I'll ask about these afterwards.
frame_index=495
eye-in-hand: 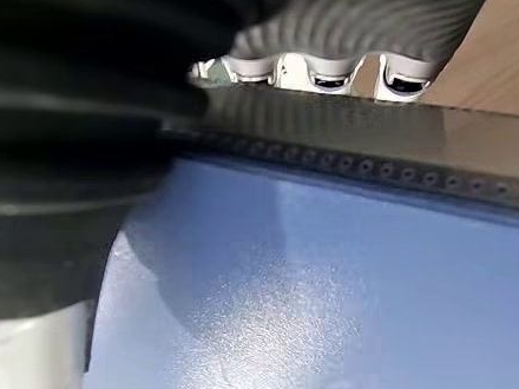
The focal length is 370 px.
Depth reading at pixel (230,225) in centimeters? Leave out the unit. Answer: 8.9
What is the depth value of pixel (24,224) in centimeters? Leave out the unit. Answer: 6.2
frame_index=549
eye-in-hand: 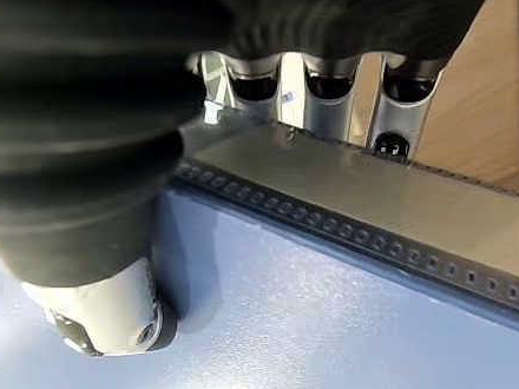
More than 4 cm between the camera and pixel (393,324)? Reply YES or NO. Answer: YES
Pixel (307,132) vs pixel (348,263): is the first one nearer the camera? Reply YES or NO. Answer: NO
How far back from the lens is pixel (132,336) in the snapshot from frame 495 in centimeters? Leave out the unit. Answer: 11.7
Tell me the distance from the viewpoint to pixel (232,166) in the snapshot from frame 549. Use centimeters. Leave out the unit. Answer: 9.2
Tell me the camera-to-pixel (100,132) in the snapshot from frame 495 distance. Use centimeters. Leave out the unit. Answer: 6.4
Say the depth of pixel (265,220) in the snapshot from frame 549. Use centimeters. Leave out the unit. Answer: 8.0
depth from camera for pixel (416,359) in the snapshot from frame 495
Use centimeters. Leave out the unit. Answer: 8.6
